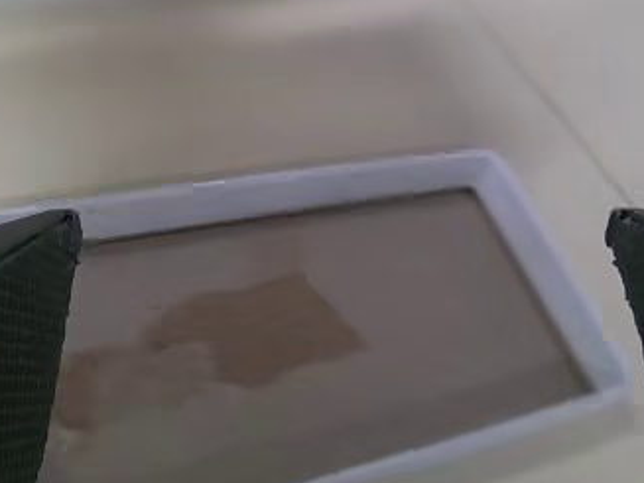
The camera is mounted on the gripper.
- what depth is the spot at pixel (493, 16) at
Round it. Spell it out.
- Thirty-five centimetres
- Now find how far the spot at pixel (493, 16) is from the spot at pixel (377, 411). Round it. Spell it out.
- Twenty-one centimetres
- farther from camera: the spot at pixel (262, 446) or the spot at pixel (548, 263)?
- The spot at pixel (548, 263)
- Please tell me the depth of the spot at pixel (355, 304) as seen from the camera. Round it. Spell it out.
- Twenty-three centimetres
